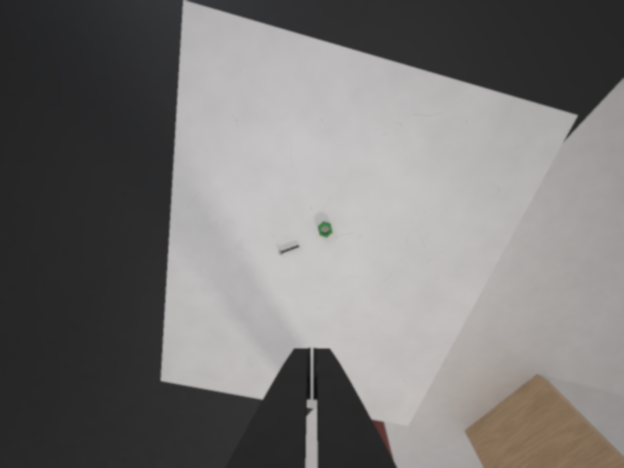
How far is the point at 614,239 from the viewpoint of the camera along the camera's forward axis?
130.2cm

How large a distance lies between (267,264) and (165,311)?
6.29 inches

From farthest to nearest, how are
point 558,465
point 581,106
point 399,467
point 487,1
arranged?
point 399,467 → point 558,465 → point 581,106 → point 487,1

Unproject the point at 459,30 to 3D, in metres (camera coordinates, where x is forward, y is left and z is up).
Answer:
(0.236, -0.138, 0.190)

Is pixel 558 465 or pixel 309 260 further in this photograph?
pixel 558 465

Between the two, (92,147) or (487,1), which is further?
(92,147)

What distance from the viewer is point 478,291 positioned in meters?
0.328

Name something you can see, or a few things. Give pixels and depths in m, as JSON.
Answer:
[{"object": "nut", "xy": [325, 233], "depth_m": 0.298}, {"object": "bolt", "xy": [288, 250], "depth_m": 0.305}]

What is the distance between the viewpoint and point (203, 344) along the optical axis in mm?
361

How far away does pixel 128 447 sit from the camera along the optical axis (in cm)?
43.9

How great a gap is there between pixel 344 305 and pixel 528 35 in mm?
339

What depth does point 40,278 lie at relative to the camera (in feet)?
1.076

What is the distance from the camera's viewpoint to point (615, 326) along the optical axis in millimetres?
1482

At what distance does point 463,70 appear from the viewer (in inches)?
9.70

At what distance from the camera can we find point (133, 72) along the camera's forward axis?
24.9cm

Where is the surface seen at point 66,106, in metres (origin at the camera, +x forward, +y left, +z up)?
(0.260, 0.252, 0.131)

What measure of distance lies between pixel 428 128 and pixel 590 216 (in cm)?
161.8

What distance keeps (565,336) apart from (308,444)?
1.830 metres
